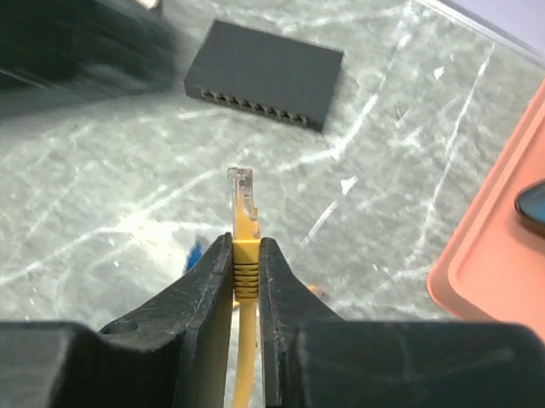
The range from the camera to point 66,214 is 17 in.
Of the yellow plug near 244,202 and the flat black switch near 266,72, nearest the camera position is the yellow plug.
Point 33,254 appears at a camera distance of 16 in.
Measured in 3D, the distance from the yellow plug near 244,202 to the flat black switch near 266,72 is 15 in.
Measured from the camera, the farther of point 429,219 and point 489,340 is point 429,219.
From the camera's viewpoint, the farther of point 394,7 and point 208,187 is point 394,7.
